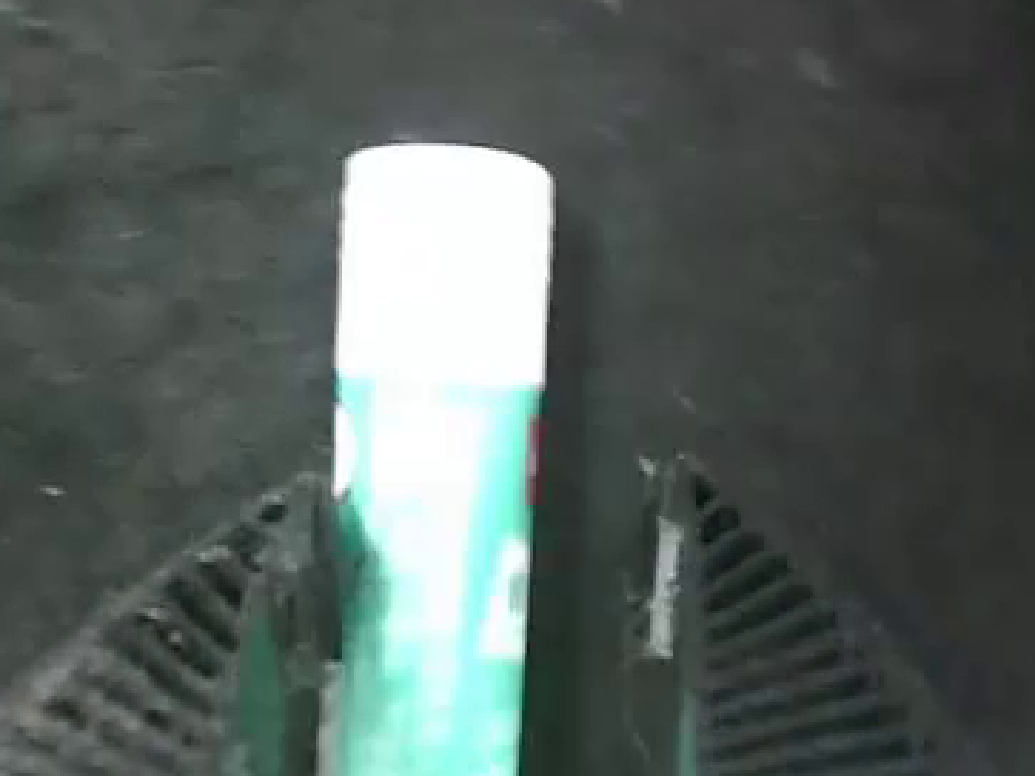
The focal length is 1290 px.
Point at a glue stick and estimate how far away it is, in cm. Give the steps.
Pixel: (437, 315)
Endpoints: (343, 593), (525, 603)
Size in the image = √((525 − 343)² + (603 − 593)²) = 182 px
Actual size ≈ 1.9 cm
Distance from the camera = focal length × actual size / size in the image = 1290 × 1.9 / 182 = 13.5 cm
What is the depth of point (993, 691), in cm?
14.4
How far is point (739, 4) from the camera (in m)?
0.148
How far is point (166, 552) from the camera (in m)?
0.141
